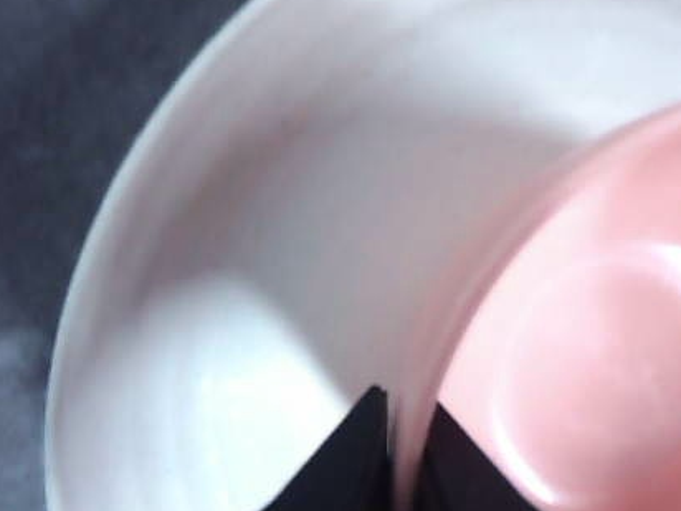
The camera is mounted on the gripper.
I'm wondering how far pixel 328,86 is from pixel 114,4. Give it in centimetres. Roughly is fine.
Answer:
approx 4 cm
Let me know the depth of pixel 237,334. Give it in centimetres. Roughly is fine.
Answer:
Somewhere near 14 cm.
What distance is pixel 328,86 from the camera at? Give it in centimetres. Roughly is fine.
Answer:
About 14 cm from the camera.
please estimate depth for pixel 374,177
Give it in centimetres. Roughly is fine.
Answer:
Close to 15 cm.
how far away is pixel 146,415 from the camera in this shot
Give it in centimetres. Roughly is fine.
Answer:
The camera is 14 cm from pixel 146,415.
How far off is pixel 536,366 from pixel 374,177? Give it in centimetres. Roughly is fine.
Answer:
It's about 5 cm.
